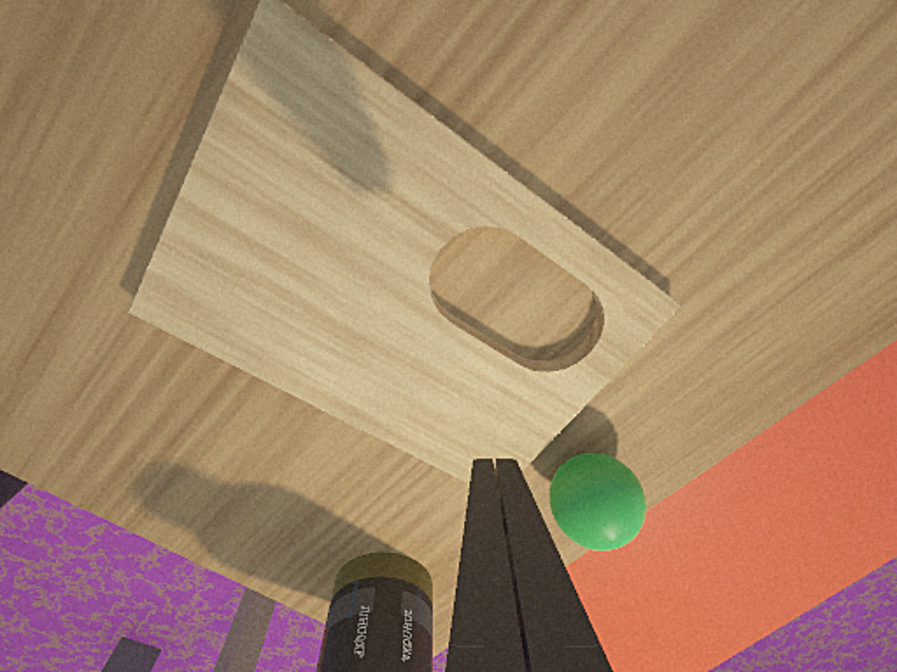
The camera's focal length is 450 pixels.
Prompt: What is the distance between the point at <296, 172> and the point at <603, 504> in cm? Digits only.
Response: 17.6

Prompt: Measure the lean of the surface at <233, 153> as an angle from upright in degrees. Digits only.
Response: 90

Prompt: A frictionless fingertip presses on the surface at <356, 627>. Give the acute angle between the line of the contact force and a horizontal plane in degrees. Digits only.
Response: 0

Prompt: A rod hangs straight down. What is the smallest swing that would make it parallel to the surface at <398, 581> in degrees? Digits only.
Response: 1

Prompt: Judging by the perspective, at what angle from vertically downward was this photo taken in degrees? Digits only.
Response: 26

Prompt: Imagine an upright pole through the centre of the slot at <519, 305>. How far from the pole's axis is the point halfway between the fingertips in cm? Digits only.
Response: 2.6

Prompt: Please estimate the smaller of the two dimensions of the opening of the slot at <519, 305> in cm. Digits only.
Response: 4.3

